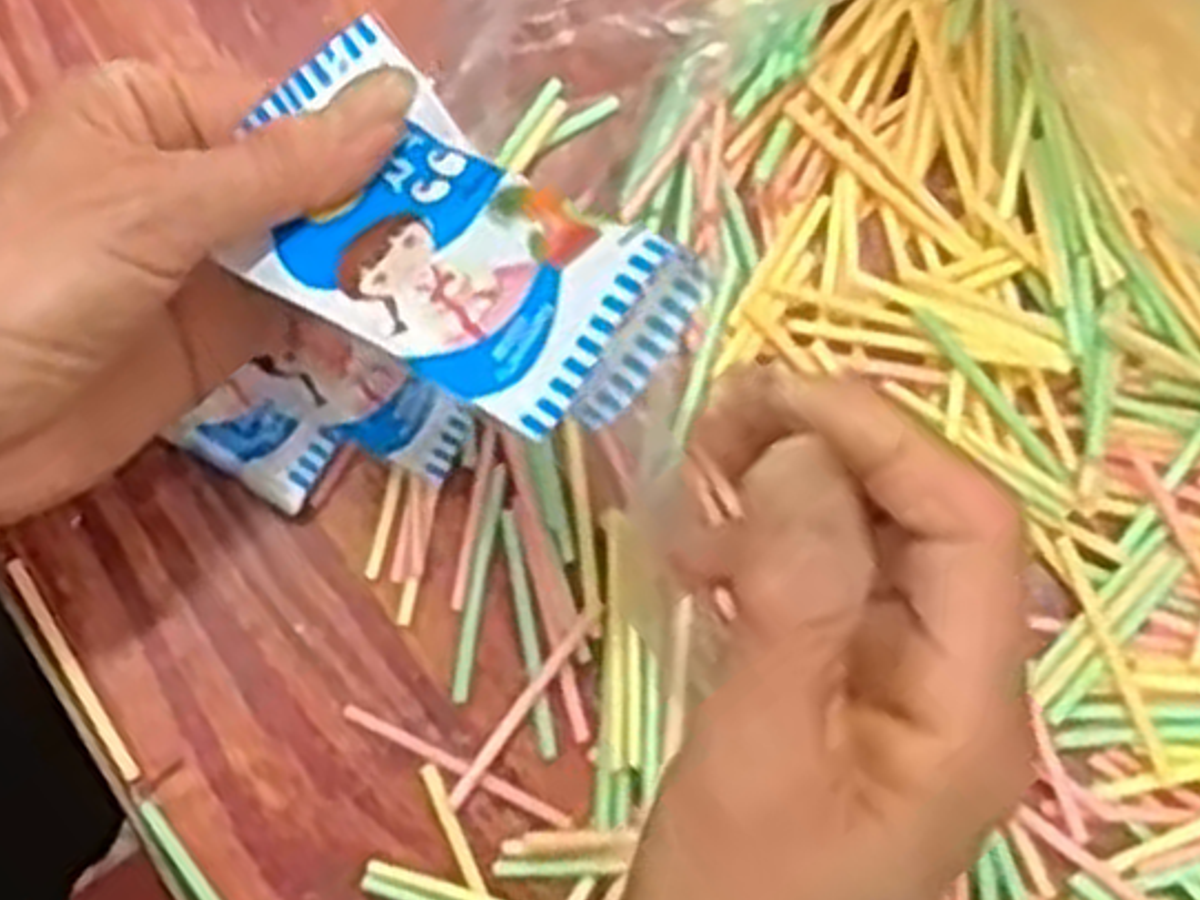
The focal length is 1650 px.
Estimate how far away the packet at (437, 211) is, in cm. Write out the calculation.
Endpoints: (254, 108), (640, 397)
Real size ≈ 9.4 cm
Size in pixels = √((640 - 254)² + (397 - 108)²) = 482 px
Depth = focal length × real size / size in pixels = 1650 × 9.4 / 482 = 32.2 cm
